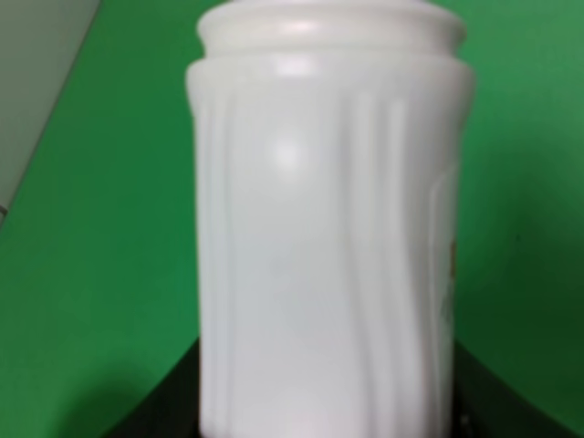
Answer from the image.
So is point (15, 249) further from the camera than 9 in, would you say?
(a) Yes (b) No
a
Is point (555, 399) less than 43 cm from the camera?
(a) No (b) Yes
b
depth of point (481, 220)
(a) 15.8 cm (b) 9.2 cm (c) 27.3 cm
c
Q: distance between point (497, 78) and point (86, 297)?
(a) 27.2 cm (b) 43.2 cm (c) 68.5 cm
a
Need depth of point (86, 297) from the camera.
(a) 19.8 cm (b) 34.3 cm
b
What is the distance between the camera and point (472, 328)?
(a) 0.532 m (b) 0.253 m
b
